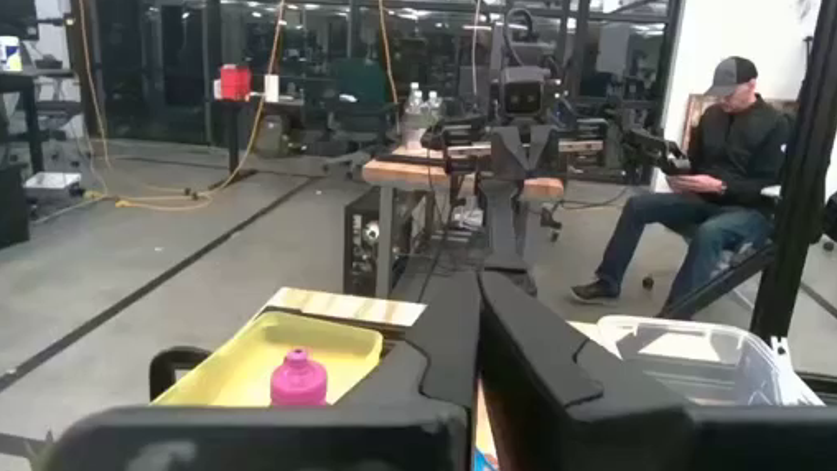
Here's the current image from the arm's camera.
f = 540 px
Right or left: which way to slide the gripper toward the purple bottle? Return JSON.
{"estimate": "left"}
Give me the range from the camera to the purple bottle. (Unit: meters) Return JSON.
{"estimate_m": 0.495}
